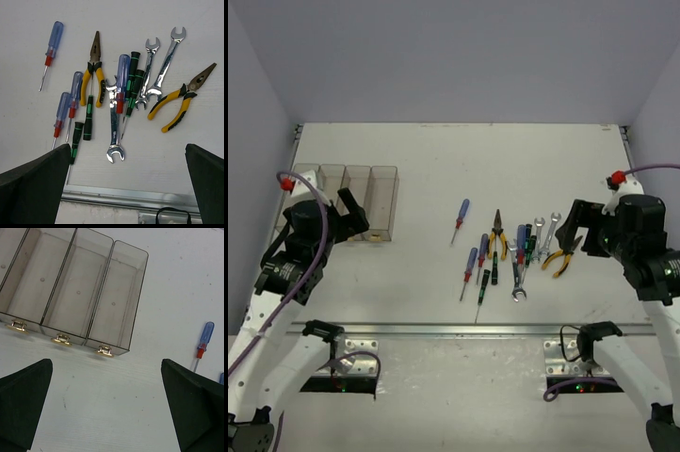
Q1. how far ahead of the gripper tips is the lone blue-and-red screwdriver at <52, 51> along its axis
A1. 31.9 centimetres

Q2. What's the remaining forward stroke to the wrench at <113, 123>?
A2. 18.0 centimetres

Q3. If the gripper were to line up with the lone blue-and-red screwdriver at <52, 51>, would it shift left or right?
A3. left

Q4. Give the horizontal offset in the image from the fingertips to the wrench at <113, 123>.
A4. 3.0 centimetres left

